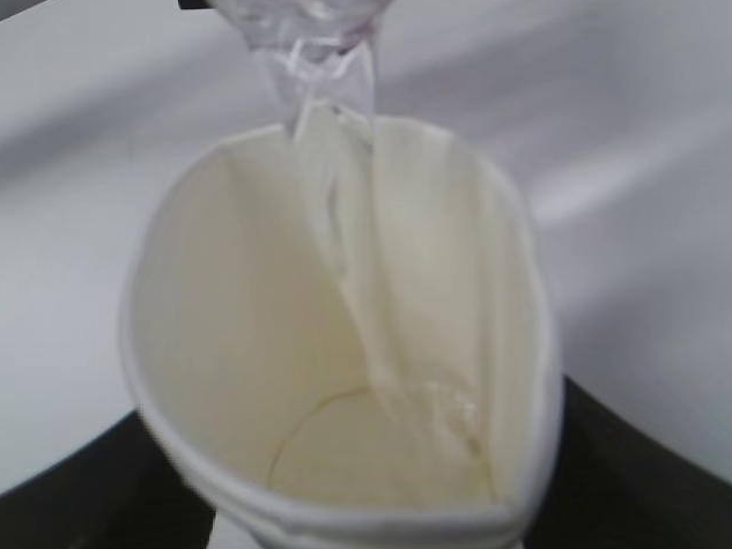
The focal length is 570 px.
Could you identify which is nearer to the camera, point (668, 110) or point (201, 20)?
point (668, 110)

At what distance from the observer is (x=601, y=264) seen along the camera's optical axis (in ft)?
0.75

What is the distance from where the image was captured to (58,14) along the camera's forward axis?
563mm

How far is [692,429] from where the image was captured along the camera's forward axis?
184 mm

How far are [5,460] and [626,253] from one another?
10.72 inches

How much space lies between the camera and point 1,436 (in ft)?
0.83

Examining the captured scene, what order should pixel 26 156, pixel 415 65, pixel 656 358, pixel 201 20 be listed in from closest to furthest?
pixel 656 358 < pixel 415 65 < pixel 26 156 < pixel 201 20

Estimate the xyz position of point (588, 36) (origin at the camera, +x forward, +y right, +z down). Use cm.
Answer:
(32.1, 12.7, -13.6)

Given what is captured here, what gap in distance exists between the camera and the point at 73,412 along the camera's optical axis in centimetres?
25.3

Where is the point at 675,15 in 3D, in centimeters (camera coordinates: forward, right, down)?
(31.1, 17.2, -14.4)

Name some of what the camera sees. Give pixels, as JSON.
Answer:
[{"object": "cup", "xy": [345, 379]}]

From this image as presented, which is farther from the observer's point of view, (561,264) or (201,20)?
(201,20)

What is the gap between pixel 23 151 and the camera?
40.9cm

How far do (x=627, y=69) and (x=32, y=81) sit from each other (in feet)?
1.51

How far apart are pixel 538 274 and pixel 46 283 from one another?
255 millimetres

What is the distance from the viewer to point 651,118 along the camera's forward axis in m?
0.27

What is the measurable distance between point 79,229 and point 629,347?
0.30m

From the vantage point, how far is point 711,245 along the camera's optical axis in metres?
0.22
